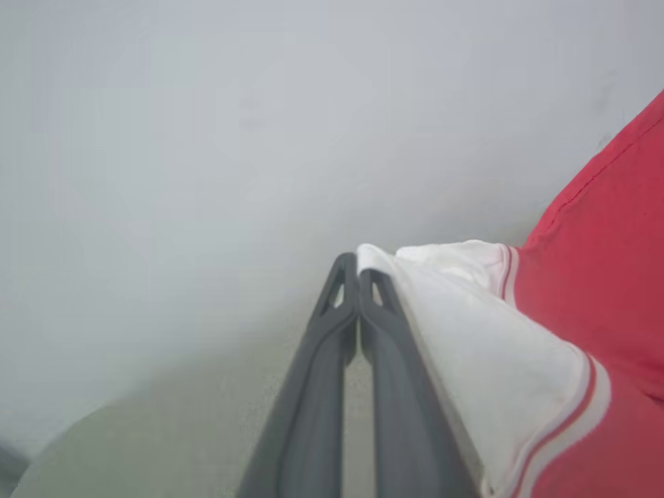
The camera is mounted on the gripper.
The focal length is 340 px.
how about the surface at 102,354, is it farther than 300 mm from the camera

Yes

From the camera's point of view, is the surface at 10,284 or the surface at 39,382 farther away? Answer in a sentence.

In this photo, of the surface at 39,382 and the surface at 10,284, the more distant one is the surface at 39,382.

What depth does the camera see the surface at 90,386 at? A rough figure will do. Answer in a sentence.

The range from the camera to the surface at 90,386 is 717 mm.

